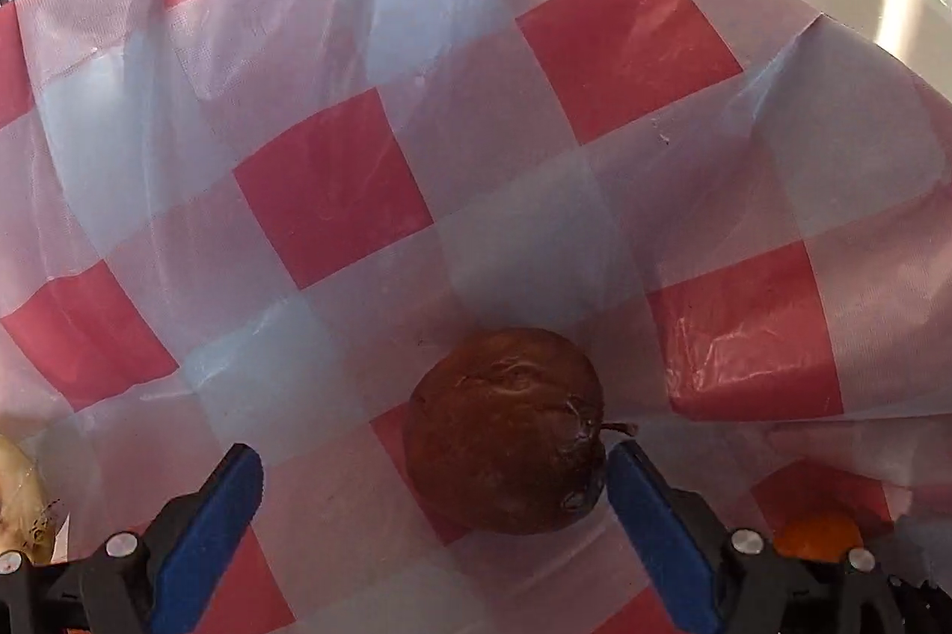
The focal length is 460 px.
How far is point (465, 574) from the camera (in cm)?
13.9
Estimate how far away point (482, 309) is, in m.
0.162
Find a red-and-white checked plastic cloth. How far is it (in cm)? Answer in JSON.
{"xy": [334, 199], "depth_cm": 15.3}
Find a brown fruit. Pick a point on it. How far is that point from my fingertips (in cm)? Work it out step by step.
Where the fingertips would meet: at (435, 445), depth ≈ 13.1 cm
Brown fruit: at (504, 431), depth ≈ 11.2 cm
Forward = object depth - fingertip depth = 11.2 - 13.1 = -1.9 cm
Right of the fingertips ≈ 1.7 cm
Down from the fingertips ≈ -0.8 cm
Total distance = √(forward² + right² + down²) = √((-1.9)² + 1.7² + (-0.8)²) = 2.7 cm
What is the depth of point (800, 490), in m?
0.135
